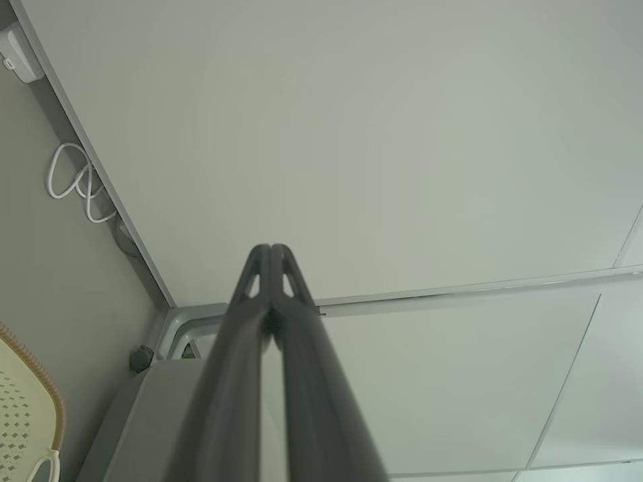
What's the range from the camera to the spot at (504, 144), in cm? about 68.5 cm
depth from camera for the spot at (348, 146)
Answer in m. about 0.666 m
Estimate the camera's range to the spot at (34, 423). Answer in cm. about 38.2 cm
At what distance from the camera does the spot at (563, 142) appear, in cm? about 68.8 cm
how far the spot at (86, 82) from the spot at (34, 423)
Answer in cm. about 57.4 cm
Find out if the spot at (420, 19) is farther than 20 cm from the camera yes
